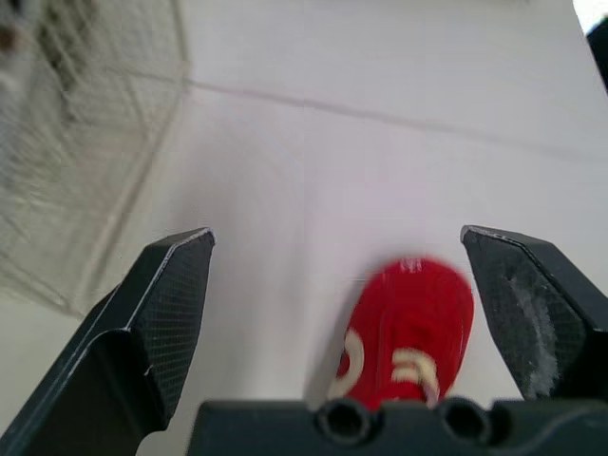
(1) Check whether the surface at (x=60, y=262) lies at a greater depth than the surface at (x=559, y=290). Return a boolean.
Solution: True
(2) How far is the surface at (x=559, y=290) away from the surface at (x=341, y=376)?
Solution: About 0.150 meters.
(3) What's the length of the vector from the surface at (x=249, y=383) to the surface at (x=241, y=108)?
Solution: About 0.229 meters.
